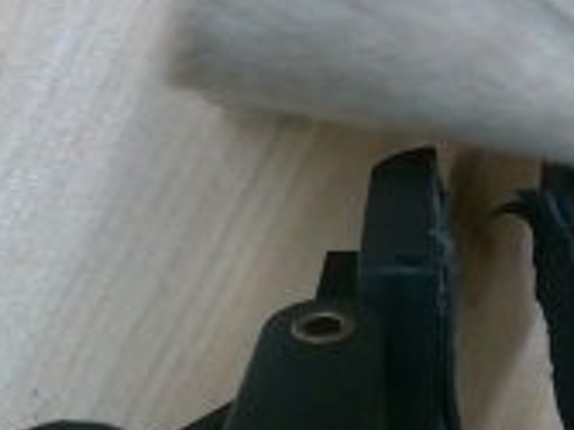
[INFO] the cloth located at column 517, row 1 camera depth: 0.073 m
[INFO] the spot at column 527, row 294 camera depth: 0.112 m
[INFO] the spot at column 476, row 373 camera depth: 0.112 m
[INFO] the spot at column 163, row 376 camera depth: 0.116 m
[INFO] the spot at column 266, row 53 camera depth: 0.075 m
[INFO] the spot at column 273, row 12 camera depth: 0.071 m
